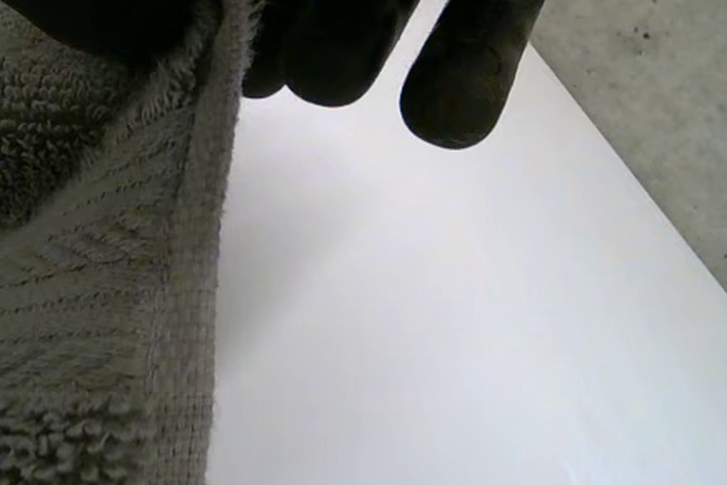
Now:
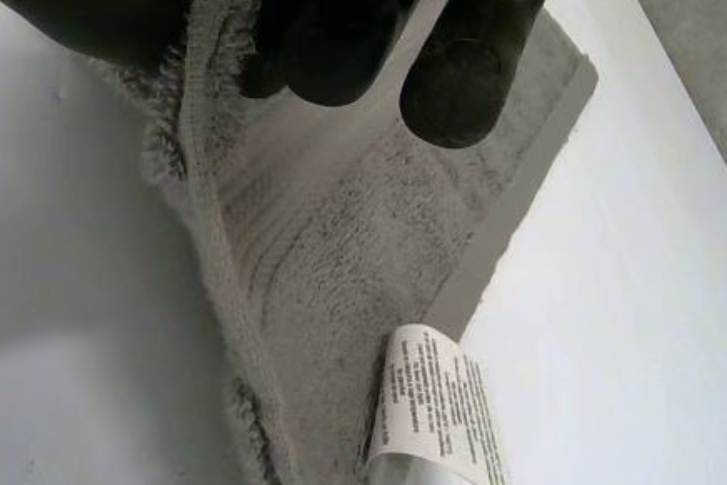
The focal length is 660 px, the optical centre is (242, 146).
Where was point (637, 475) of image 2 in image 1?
[460, 395]
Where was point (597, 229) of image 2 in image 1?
[402, 164]
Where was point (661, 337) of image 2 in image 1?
[482, 252]
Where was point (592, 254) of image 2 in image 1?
[398, 190]
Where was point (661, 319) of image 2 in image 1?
[481, 234]
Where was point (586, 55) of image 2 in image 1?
out of view
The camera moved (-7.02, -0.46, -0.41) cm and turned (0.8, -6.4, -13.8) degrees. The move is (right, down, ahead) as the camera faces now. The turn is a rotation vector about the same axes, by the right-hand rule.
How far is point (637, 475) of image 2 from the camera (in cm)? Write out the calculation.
Match in image 1: (460, 395)
Lens distortion: small
Without the rotation = (460, 395) rotated by (-0.8, 6.4, 13.8) degrees = (475, 472)
Disparity in x = 475 - 637 = -162 px
Pixels from centre = 475 - 242 = 233 px
Depth = (focal length × move right - pixels from centre × move ahead) / disparity = (660 × (-7.02) - 233 × (-0.41)) / (-162) = (-4633.2 - (-95.53)) / (-162) = -4537.67 / (-162) = 28.0 cm
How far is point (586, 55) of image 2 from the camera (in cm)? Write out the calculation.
Match in image 1: out of view, so can't triangulate
Depth by eye ≈ 46.8 cm
